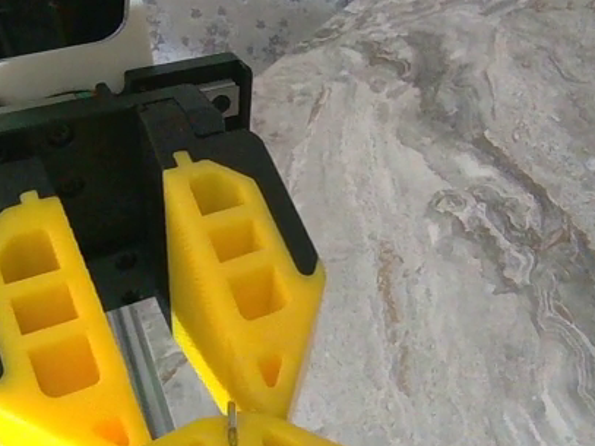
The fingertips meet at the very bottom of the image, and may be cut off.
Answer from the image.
| fingertip-to-key near x=233, y=420 displacement | 0.0 cm to the left / 0.8 cm up / 0.3 cm back |
